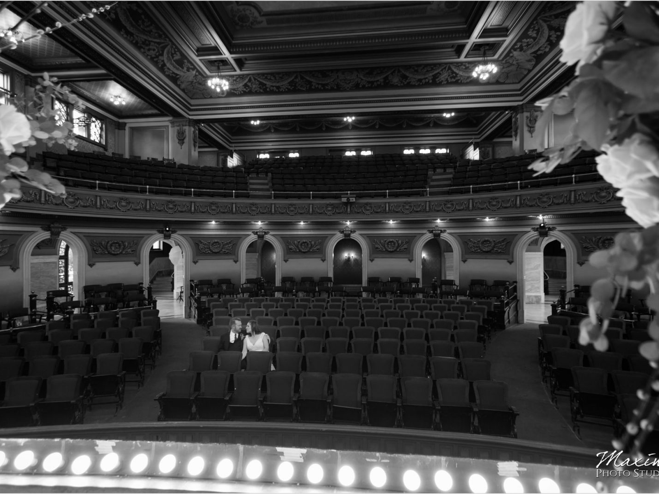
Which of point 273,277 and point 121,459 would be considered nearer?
point 121,459

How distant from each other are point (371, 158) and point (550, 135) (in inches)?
340

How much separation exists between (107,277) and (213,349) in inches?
344

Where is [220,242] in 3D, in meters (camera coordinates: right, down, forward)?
(-4.72, -0.19, 15.02)

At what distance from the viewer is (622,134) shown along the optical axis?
69 centimetres

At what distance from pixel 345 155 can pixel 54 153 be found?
575 inches

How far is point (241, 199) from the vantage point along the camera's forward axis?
14343mm

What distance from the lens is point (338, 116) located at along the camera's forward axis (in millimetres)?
17408

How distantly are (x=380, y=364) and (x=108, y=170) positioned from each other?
13060mm

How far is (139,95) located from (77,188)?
5550mm

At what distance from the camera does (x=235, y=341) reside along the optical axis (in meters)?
6.31

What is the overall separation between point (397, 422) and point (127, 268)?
12.4 m

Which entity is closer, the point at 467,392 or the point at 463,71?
the point at 467,392

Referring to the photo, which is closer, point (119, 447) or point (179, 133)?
point (119, 447)

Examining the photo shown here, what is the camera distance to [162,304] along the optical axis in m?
16.1

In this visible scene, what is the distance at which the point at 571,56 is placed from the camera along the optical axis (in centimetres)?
72

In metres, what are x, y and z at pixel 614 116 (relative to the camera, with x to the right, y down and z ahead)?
(0.54, -0.25, 0.68)

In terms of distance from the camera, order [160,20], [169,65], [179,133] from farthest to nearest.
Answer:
[179,133]
[169,65]
[160,20]

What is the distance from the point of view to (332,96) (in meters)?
17.1

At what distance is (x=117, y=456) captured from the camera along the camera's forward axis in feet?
5.48

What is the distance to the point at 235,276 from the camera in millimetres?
15315

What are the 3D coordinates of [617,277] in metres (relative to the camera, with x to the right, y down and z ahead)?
(0.57, 0.06, 0.71)

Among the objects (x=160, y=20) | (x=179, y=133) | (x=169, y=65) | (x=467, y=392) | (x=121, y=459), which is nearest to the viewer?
(x=121, y=459)
